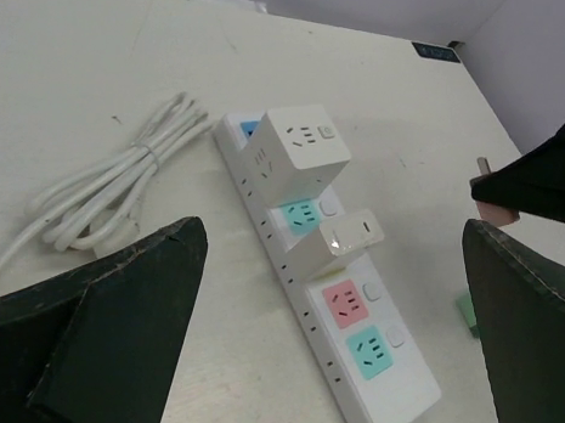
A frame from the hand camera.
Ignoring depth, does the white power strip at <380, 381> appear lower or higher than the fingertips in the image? The white power strip at <380, 381> is lower in the image.
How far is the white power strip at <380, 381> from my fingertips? Estimated at 259 millimeters.
